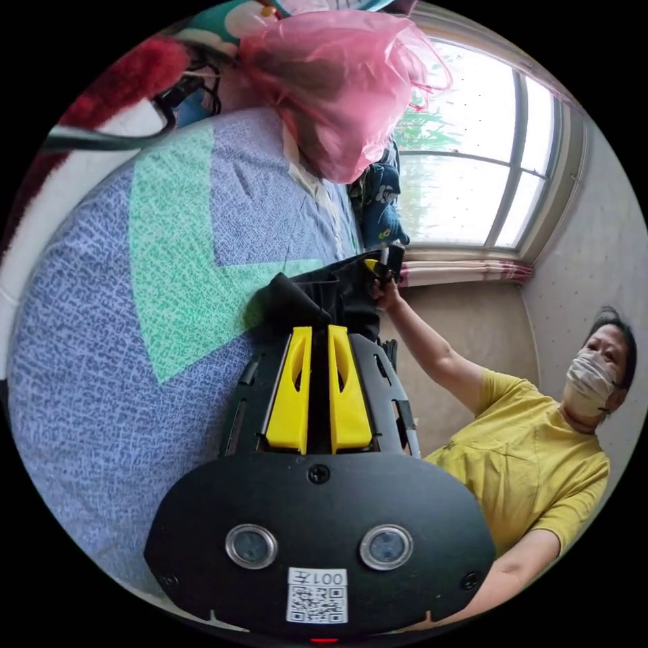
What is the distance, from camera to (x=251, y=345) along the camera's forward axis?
0.796 ft

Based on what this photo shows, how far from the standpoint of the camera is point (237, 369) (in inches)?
8.51

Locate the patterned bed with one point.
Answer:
[100,378]
